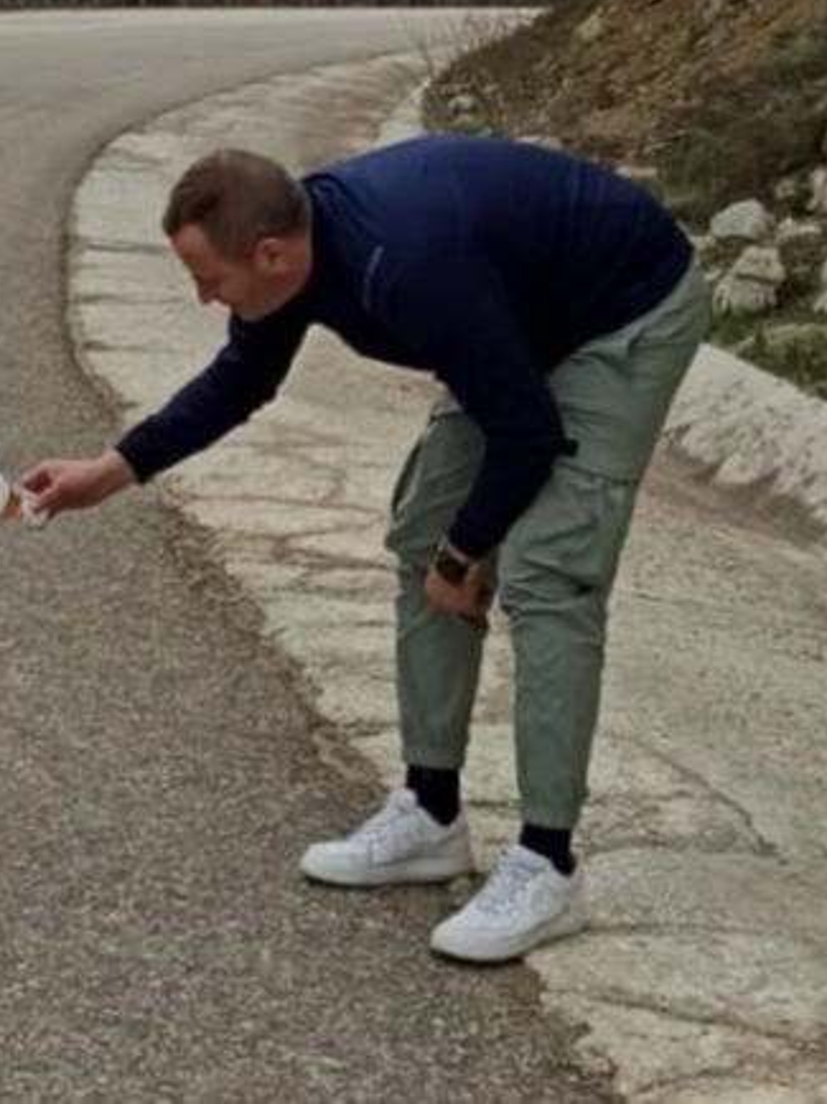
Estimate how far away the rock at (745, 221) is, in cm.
987.5
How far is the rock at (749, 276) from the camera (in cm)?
896.9
